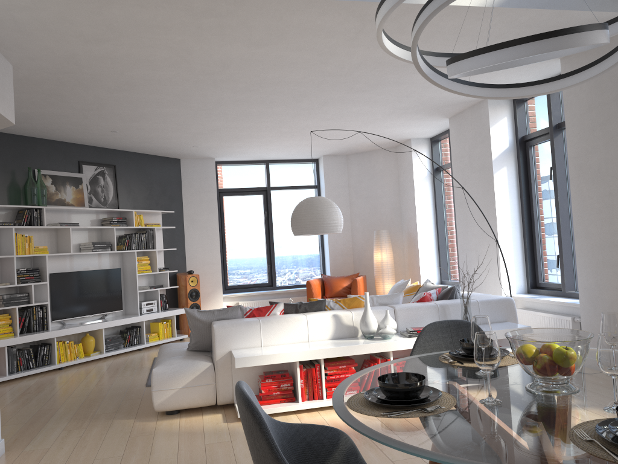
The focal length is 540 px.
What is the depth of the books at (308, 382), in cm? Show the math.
Opposite edges: (306, 364), (310, 400)
Physical size ≈ 30.3 cm
Size in the image = √((310 - 306)² + (400 - 364)²) = 36 px
Distance from the camera = focal length · physical size / size in the image = 540 · 30.3 / 36 = 454.5 cm
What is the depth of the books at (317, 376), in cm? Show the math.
Opposite edges: (313, 360), (322, 399)
Physical size ≈ 33.1 cm
Size in the image = √((322 - 313)² + (399 - 360)²) = 40 px
Distance from the camera = focal length · physical size / size in the image = 540 · 33.1 / 40 = 446.9 cm
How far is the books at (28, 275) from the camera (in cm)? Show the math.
Opposite edges: (17, 276), (40, 274)
Physical size ≈ 29.0 cm
Size in the image = √((40 - 17)² + (276 - 274)²) = 23 px
Distance from the camera = focal length · physical size / size in the image = 540 · 29.0 / 23 = 680.9 cm
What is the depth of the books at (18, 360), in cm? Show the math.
Opposite edges: (18, 348), (19, 371)
Physical size ≈ 27.8 cm
Size in the image = √((19 - 18)² + (371 - 348)²) = 23 px
Distance from the camera = focal length · physical size / size in the image = 540 · 27.8 / 23 = 652.7 cm
